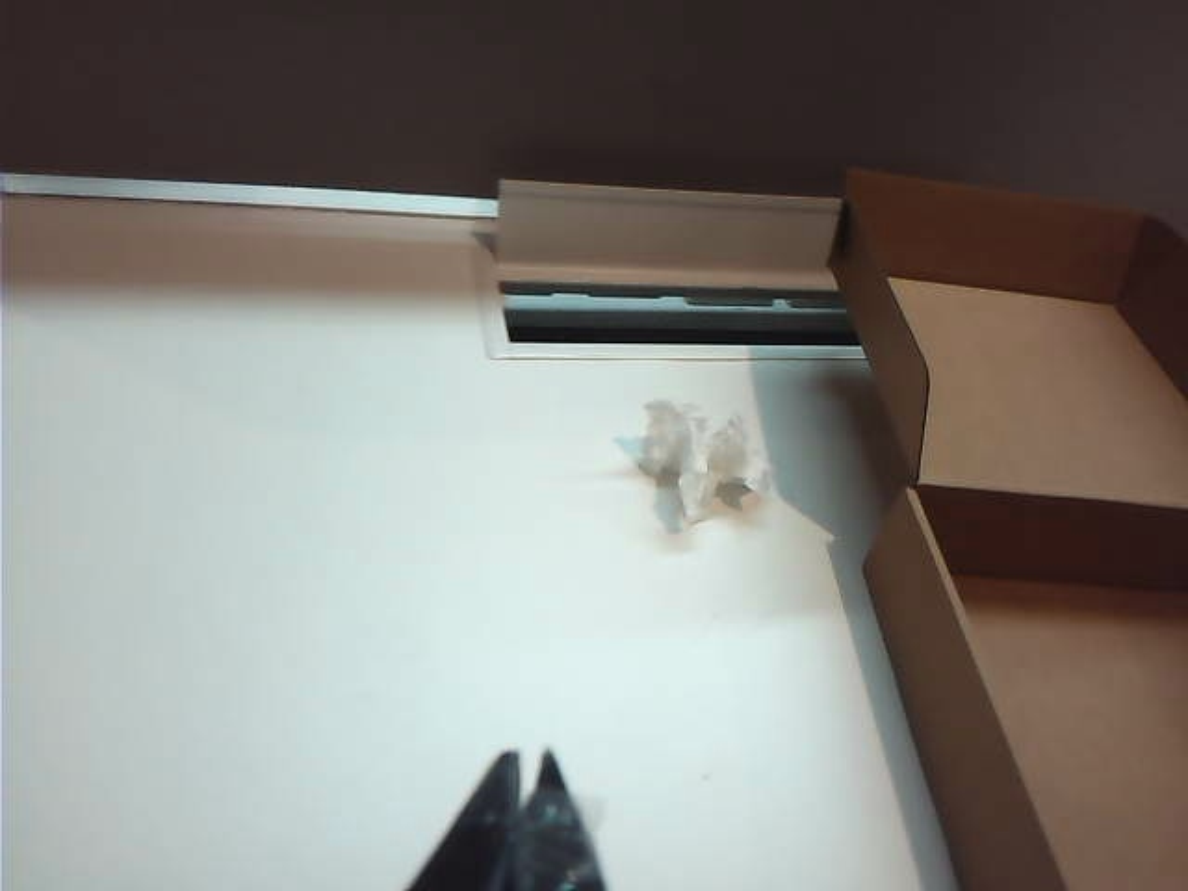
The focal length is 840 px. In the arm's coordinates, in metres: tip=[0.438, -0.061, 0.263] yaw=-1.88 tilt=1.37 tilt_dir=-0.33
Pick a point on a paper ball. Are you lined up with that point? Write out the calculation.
Paper ball: at (695, 455)
Going straight down, the gripper lands: below the image
Gap right in the image ≈ 0.078 m
Gap up in the image ≈ 0.288 m
Image right, in the arm's axes = (cos(yaw), sin(yaw)) = (cos(-1.88), sin(-1.88)) = (-0.304, -0.953)
Image up, in the arm's axes = (-sin(yaw), cos(yaw)) = (0.953, -0.304)
Move = gap right · image right + gap up · image up = 0.078 · (-0.304, -0.953) + 0.288 · (0.953, -0.304) = (0.251, -0.162) m
Target = tip + move = (0.438, -0.061) + (0.251, -0.162) = (0.689, -0.223) m
Distance to move = √(0.251² + (-0.162)²) = 0.299 m
Lined up (within 0.02 m)? 0.299 ≥ 0.02, so no
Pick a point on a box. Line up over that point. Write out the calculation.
Box: at (1040, 557)
Going straight down, the gripper lands: below the image
Gap right in the image ≈ 0.254 m
Gap up in the image ≈ 0.245 m
Image right, in the arm's axes = (cos(yaw), sin(yaw)) = (cos(-1.88), sin(-1.88)) = (-0.304, -0.953)
Image up, in the arm's axes = (-sin(yaw), cos(yaw)) = (0.953, -0.304)
Move = gap right · image right + gap up · image up = 0.254 · (-0.304, -0.953) + 0.245 · (0.953, -0.304) = (0.156, -0.317) m
Target = tip + move = (0.438, -0.061) + (0.156, -0.317) = (0.594, -0.378) m
Distance to move = √(0.156² + (-0.317)²) = 0.353 m
Lined up already (within 0.02 m)? 0.353 ≥ 0.02, so no
